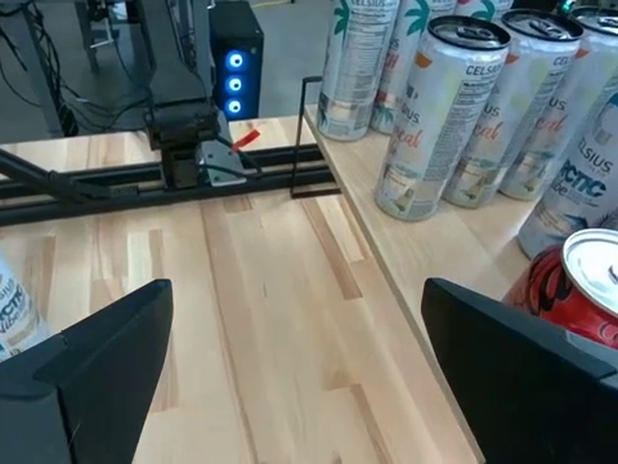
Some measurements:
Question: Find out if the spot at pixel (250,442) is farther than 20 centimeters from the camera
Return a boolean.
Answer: True

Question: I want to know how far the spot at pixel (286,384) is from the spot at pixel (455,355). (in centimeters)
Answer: 34.6 centimeters

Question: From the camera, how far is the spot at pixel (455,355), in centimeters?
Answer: 9.7 centimeters

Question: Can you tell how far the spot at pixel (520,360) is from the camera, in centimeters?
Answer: 7.7 centimeters

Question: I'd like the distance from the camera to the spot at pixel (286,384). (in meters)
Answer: 0.415 meters

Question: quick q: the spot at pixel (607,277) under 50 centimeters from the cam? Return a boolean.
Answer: True

